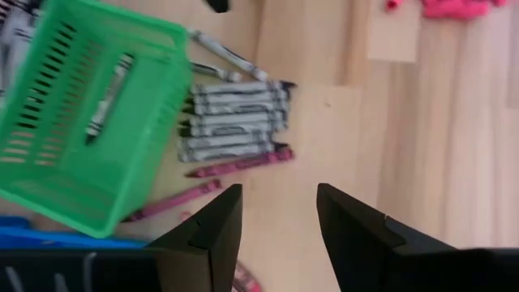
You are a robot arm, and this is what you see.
jaw tips to the grey crayon located at (x=106, y=97) forward along the gripper's axis ... 13.8 cm
the grey crayon located at (x=106, y=97) left/right from fingers ... left by 14.5 cm
